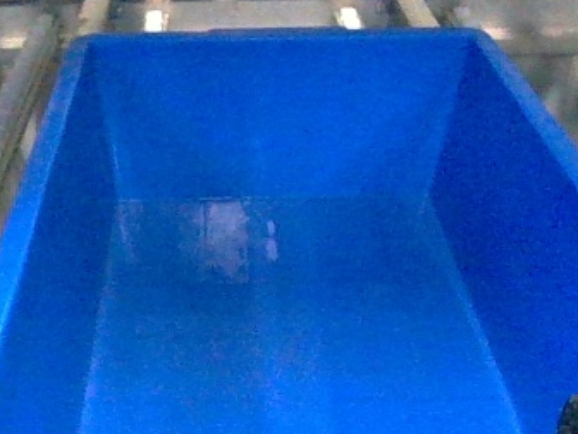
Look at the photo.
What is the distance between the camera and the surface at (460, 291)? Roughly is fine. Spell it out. sixty-three centimetres
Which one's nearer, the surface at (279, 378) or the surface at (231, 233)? the surface at (279, 378)
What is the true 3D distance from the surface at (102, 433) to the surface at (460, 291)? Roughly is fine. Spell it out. thirty-three centimetres
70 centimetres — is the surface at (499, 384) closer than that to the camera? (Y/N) Y
